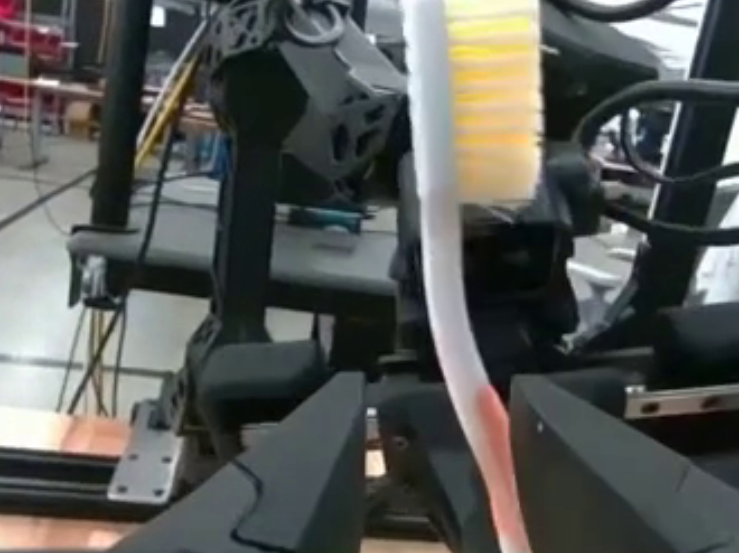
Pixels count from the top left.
(1) To aim straight at the white-orange toothbrush at (469, 137), how far up or down in the tool frame should the gripper travel?
Solution: up 4.0 centimeters
